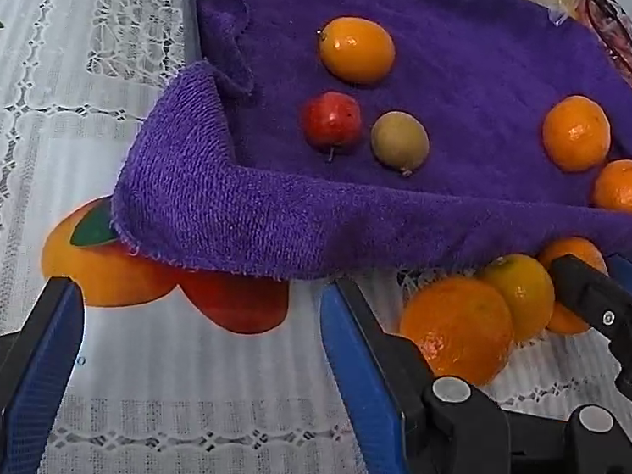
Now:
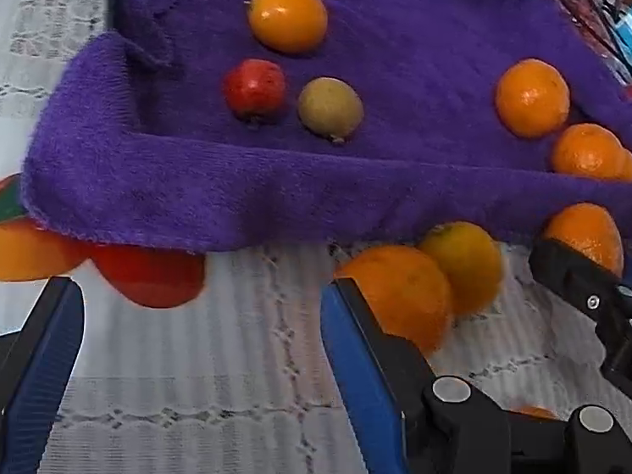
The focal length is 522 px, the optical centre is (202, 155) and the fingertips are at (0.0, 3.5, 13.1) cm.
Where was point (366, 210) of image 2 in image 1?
[436, 243]
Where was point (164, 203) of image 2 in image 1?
[259, 233]
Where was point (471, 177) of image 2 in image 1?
[527, 212]
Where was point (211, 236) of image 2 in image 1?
[299, 265]
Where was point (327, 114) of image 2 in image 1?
[398, 148]
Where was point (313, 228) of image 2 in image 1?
[390, 258]
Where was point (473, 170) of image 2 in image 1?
[528, 205]
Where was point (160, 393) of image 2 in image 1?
[249, 416]
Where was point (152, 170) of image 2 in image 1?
[253, 203]
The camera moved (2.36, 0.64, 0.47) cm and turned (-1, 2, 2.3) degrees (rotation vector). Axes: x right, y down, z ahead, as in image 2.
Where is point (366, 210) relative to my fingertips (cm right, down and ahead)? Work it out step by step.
Same point in image 1: (436, 243)
Lens distortion: too large to triangulate
Depth by eye ≈ 16.4 cm
Right of the camera ≈ 5.3 cm
Down from the camera ≈ 1.8 cm
Offset = (right, down, depth) − fingertips = (5.3, 1.8, 16.4) − (0.0, 3.5, 13.1) = (5.3, -1.7, 3.3) cm
Between the fingers? no
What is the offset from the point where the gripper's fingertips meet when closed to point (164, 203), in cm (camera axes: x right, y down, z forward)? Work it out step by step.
Same point in image 1: (259, 233)
Lens distortion: small
Corrected for the turn = (259, 233) rotated by (1, -2, -2.3) degrees = (243, 222)
Disparity in x = 243 − 164 = 79 px
Pixels from centre = 243 − 202 = 41 px
Depth = (focal length × move right − pixels from centre × move ahead) / disparity = (522 × 2.36 − 41 × 0.47) / 79 = (1231.92 − 19.27) / 79 = 1212.65 / 79 = 15.4 cm
Right of the camera = (x − centre x) × depth / focal length = (164 − 202) × 15.4 / 522 = -1.1 cm
Down from the camera = (y − centre y) × depth / focal length = (203 − 155) × 15.4 / 522 = 1.4 cm
Offset = (right, down, depth) − fingertips = (-1.1, 1.4, 15.4) − (0.0, 3.5, 13.1) = (-1.1, -2.1, 2.3) cm
Between the fingers? no
